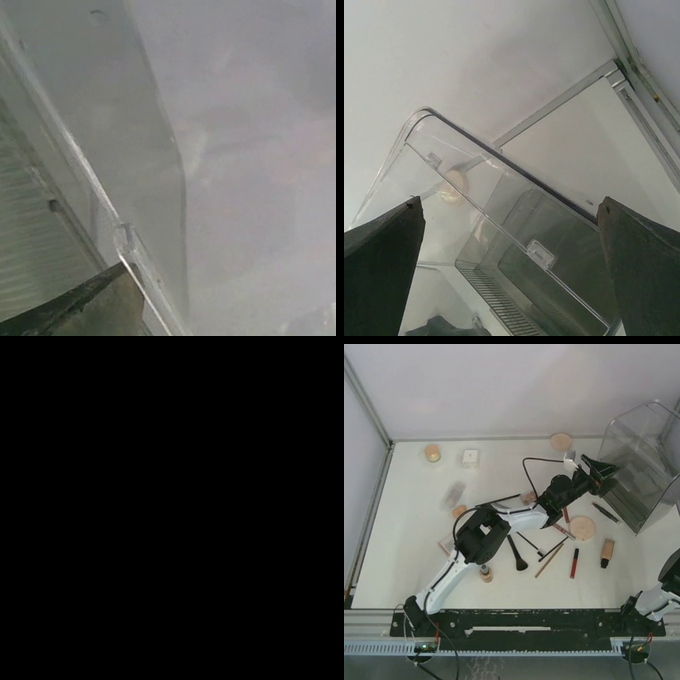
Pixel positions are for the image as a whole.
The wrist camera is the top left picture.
1. Need to know if the point at <43, 136> is further from the camera than the point at <102, 297>.
(A) No
(B) Yes
(B)
2. Guess how far the point at <19, 162> is from the lens.
(A) 16cm
(B) 4cm
(C) 7cm
(D) 2cm
(A)
3. Estimate depth: the point at <6, 264>.
(A) 20cm
(B) 34cm
(A)
4. How far is it from the point at <29, 263> over to the point at <43, 136>?
(A) 7cm
(B) 20cm
(C) 12cm
(A)
5. Would the point at <12, 244> be more than 50cm from the camera in this shot?
(A) Yes
(B) No
(B)
